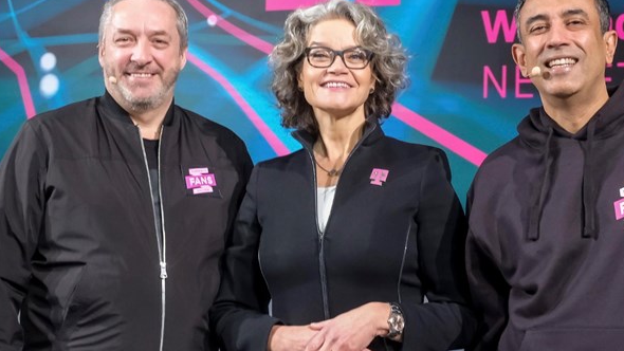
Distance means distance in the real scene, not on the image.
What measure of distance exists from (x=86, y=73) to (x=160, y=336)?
2.82 meters

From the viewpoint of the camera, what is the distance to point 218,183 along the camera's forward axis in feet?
6.76

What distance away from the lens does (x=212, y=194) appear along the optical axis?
6.67 feet

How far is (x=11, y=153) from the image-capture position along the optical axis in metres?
1.96

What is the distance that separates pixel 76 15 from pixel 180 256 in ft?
9.54

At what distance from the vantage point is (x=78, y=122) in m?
2.03

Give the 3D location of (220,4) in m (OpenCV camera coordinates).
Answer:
(-0.49, -0.91, 4.23)

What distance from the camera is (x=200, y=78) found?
4.22 meters

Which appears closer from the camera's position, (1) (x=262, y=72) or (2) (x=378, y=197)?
(2) (x=378, y=197)

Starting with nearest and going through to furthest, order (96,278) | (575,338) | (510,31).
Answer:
(575,338) → (96,278) → (510,31)

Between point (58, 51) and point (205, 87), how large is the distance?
35.5 inches

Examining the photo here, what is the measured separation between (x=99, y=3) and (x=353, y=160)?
3.00 metres

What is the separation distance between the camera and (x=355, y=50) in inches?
75.9

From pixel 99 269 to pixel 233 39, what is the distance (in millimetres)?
2492

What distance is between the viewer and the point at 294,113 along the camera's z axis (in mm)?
2106

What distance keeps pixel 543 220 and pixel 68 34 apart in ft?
11.3

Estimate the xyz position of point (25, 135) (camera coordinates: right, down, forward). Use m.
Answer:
(-0.70, -0.10, 1.97)

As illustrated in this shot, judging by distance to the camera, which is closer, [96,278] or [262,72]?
[96,278]

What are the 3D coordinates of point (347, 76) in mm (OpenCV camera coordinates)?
(86, -240, 1915)

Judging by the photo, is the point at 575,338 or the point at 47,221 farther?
the point at 47,221

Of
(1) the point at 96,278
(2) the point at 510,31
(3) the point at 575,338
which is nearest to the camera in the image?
(3) the point at 575,338

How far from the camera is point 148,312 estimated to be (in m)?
1.88

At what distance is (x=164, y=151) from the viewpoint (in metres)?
2.03
